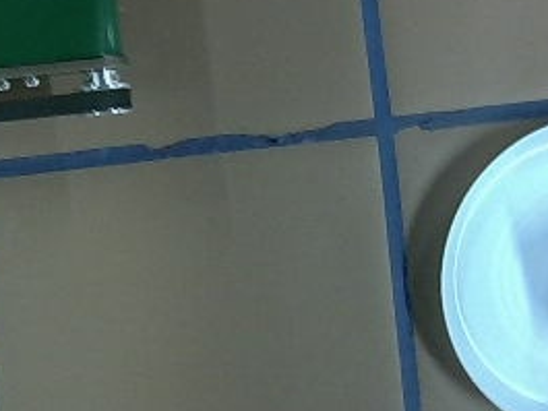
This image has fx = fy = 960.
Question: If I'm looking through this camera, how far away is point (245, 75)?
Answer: The camera's distance to point (245, 75) comes out to 531 mm.

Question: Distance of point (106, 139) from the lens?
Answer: Point (106, 139) is at a depth of 523 mm.

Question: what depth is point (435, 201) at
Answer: Along the camera's viewing axis, point (435, 201) is 556 mm out.

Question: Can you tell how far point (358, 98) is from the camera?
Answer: The estimated depth of point (358, 98) from the camera is 543 mm.

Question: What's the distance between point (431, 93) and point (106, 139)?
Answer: The actual distance between point (431, 93) and point (106, 139) is close to 185 mm.

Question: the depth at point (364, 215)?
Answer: The depth of point (364, 215) is 550 mm.

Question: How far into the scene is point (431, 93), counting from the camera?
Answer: The z-distance from the camera to point (431, 93) is 549 mm.

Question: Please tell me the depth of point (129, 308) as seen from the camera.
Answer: Seen from the camera, point (129, 308) lies at a depth of 533 mm.

